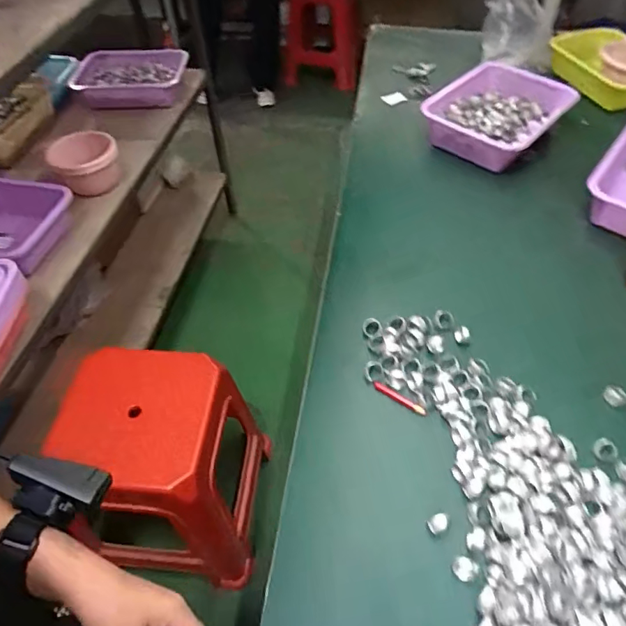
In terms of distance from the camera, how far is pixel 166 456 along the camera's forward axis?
0.849 m

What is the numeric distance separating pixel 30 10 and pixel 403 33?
0.820m

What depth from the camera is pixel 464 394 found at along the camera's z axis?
0.643m

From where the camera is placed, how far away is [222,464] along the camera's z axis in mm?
1321

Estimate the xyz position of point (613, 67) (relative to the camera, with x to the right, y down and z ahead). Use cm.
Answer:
(63.3, -51.8, 103.8)

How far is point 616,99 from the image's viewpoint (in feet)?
3.421

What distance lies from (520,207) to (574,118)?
0.338 meters

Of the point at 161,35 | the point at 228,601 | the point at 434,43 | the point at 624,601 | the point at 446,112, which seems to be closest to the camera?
the point at 624,601

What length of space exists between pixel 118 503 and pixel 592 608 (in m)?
0.721

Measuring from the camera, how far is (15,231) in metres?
1.026

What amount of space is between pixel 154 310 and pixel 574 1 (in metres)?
2.201

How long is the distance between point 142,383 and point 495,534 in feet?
2.114

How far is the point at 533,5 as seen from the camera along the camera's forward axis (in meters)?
1.139

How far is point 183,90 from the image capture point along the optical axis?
122.0 cm

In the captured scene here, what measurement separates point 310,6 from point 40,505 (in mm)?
2398

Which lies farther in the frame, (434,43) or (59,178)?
(434,43)

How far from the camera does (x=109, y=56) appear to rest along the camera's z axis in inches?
50.61

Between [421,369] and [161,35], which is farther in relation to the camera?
[161,35]

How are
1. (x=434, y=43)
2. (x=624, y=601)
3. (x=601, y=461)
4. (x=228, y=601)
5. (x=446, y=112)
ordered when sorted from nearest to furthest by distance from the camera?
(x=624, y=601) < (x=601, y=461) < (x=446, y=112) < (x=228, y=601) < (x=434, y=43)

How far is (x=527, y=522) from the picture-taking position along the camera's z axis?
53.4cm

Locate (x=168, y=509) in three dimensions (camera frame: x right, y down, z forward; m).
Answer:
(-0.255, 0.347, 0.866)

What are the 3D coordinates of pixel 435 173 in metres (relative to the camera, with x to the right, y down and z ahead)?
(0.236, -0.269, 0.949)

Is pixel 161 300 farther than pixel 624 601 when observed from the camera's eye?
Yes
